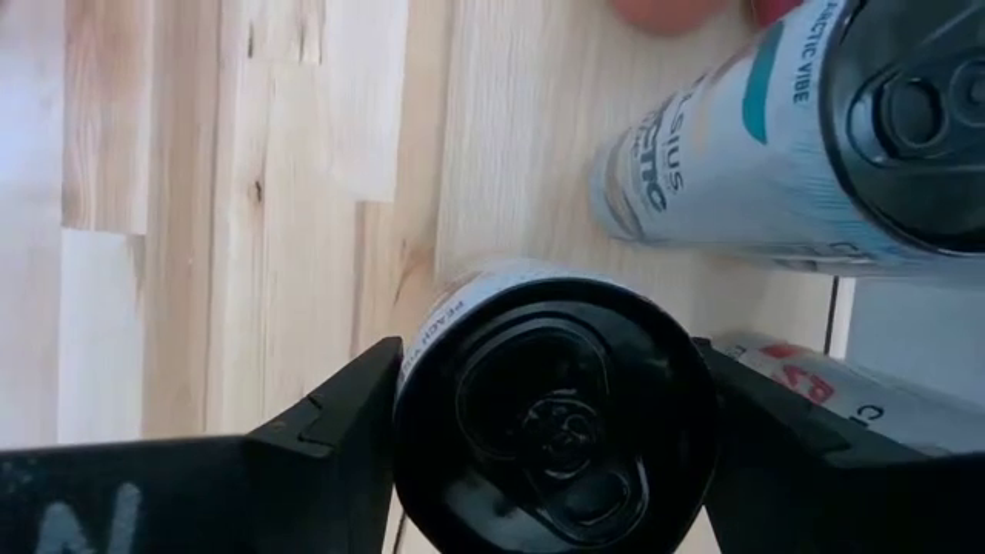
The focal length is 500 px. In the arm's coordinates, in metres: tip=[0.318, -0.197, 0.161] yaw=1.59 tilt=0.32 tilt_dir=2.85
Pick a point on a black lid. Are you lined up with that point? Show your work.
Black lid: pixel (904, 63)
Spot straight below the gripper: (546, 366)
Gap right in the image: about 0.046 m
Gap up in the image: about 0.053 m
Image right, in the arm's axes = (cos(yaw), sin(yaw)) = (cos(1.59), sin(1.59)) = (-0.019, 1.000)
Image up, in the arm's axes = (-sin(yaw), cos(yaw)) = (-1.000, -0.019)
Move = gap right * image right + gap up * image up = 0.046 * (-0.019, 1.000) + 0.053 * (-1.000, -0.019) = (-0.054, 0.045) m
Target = tip + move = (0.318, -0.197) + (-0.054, 0.045) = (0.264, -0.152) m
Distance to move = sqrt((-0.054)^2 + 0.045^2) = 0.070 m
Lined up (within 0.02 m)? 0.070 >= 0.02, so no
